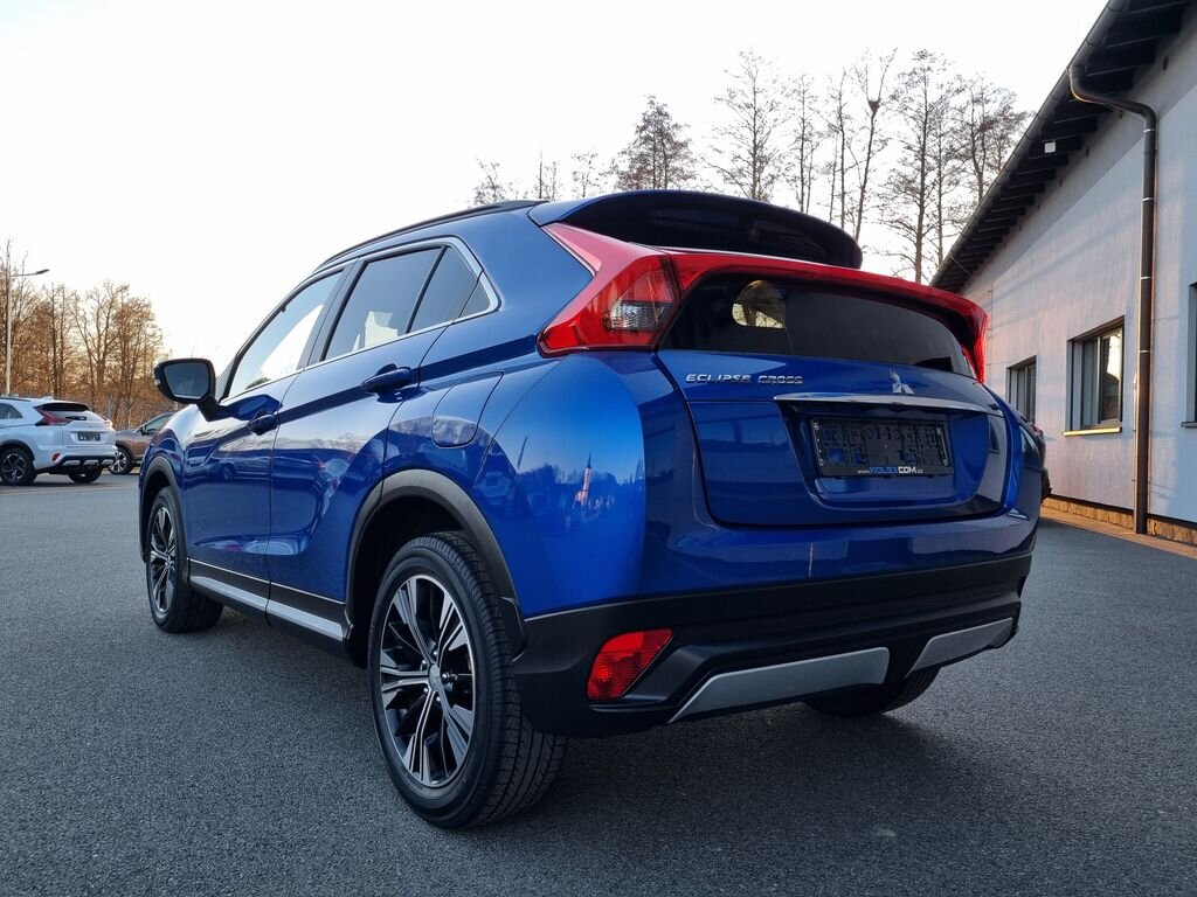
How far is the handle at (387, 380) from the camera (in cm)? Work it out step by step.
Edge pixels: (365, 393), (411, 368)
Physical size: about 13.0 cm
Size in pixels = sqrt((411 - 365)^2 + (393 - 368)^2) = 52 px
Focal length: about 900 px
Distance = focal length * physical size / size in pixels = 900 * 13.0 / 52 = 225.0 cm
